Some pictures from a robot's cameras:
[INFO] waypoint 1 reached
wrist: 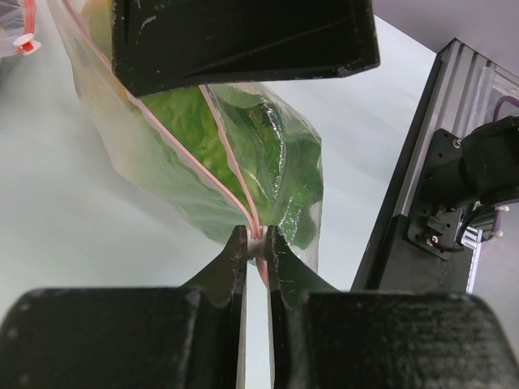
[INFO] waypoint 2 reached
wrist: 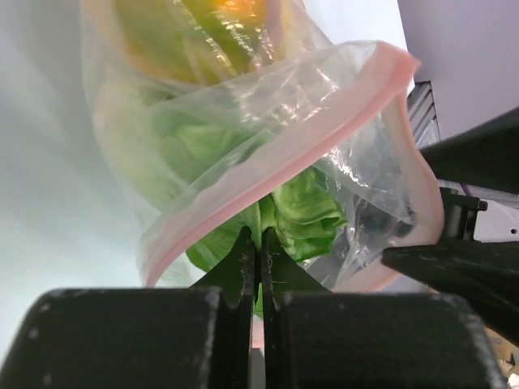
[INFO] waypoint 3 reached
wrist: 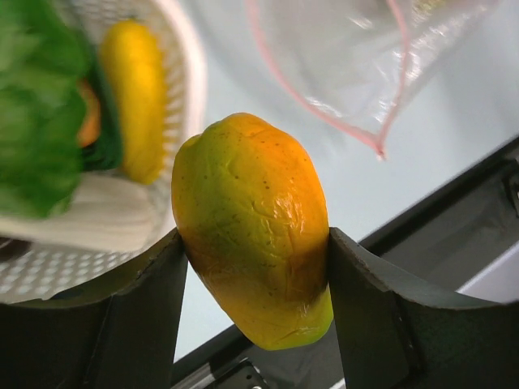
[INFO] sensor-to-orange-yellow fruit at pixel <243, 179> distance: 4 inches.
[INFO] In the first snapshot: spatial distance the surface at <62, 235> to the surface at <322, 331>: 14 inches.
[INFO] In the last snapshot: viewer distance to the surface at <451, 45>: 15 inches.
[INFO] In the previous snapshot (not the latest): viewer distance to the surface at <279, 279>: 3 inches.
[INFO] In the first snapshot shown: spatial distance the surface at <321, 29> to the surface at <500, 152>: 13 inches.
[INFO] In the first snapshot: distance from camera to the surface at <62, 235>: 13 inches.
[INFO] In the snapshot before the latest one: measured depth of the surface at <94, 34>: 8 inches.
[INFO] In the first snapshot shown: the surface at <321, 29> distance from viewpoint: 4 inches.
